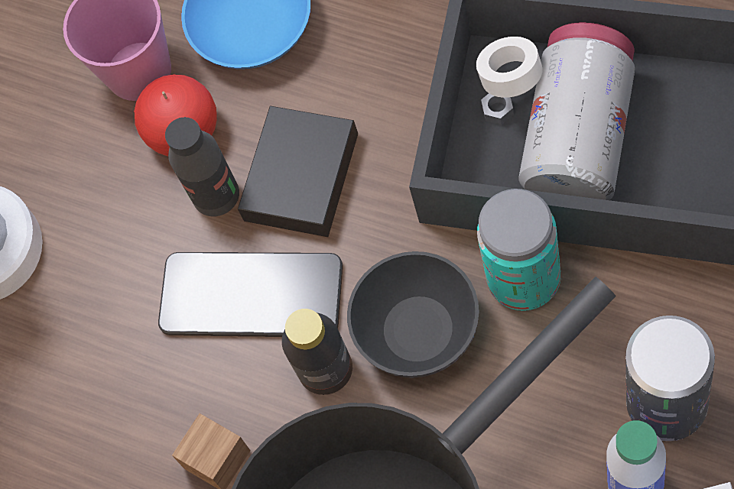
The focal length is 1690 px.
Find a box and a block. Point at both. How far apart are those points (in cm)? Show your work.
Box: at (298, 171), depth ≈ 148.0 cm
Block: at (211, 452), depth ≈ 137.7 cm
Difference across the image ≈ 24.3 cm
Depth difference = 148.0 - 137.7 = 10.3 cm
Total distance = √(difference across the image² + depth difference²) = √(24.3² + 10.3²) = 26.4 cm
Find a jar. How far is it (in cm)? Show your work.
Position in the image: (579, 112)
Edges: (564, 194), (593, 24)
Span in the image = √((593 - 564)² + (194 - 24)²) = 172 px
Actual span ≈ 14.9 cm
Depth = focal length × actual span / span in the image = 1690 × 14.9 / 172 = 146.4 cm
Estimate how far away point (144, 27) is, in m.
1.560
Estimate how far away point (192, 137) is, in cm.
140.0
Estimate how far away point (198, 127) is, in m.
1.403
